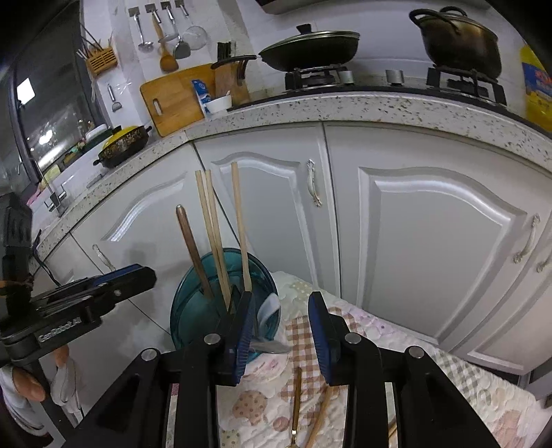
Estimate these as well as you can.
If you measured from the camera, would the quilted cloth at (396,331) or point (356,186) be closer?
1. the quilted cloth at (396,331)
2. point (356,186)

1.

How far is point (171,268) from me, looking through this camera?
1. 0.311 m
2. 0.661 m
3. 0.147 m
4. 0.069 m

2.

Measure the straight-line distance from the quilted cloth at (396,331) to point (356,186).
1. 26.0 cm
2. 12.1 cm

1.

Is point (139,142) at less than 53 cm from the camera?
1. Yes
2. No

2.

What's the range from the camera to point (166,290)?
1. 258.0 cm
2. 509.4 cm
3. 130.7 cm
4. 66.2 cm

4.

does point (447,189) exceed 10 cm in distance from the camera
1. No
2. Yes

2.

